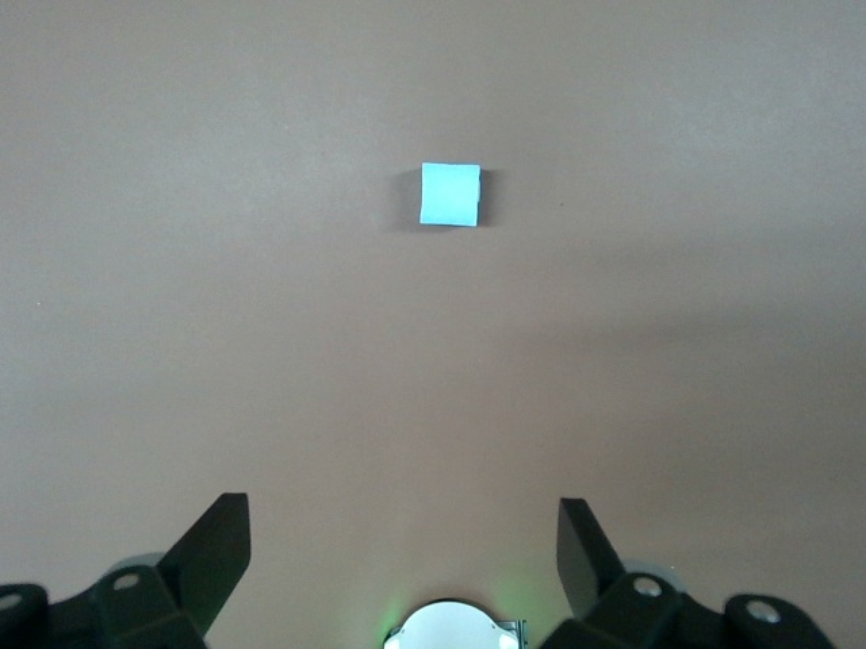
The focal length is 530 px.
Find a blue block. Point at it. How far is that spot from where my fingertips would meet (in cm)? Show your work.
Where the fingertips would meet: at (404, 528), depth: about 16.4 cm
Blue block: at (449, 185), depth: about 53.8 cm
Forward = object depth - fingertip depth = 53.8 - 16.4 = 37.4 cm
Right of the fingertips: about 2.3 cm
Down from the fingertips: about -21.0 cm
Straight-line distance = sqrt(forward^2 + right^2 + down^2) = sqrt(37.4^2 + 2.3^2 + (-21.0)^2) = 43.0 cm
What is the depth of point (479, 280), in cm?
61.1
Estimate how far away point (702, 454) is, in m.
0.645
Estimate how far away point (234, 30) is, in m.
0.561
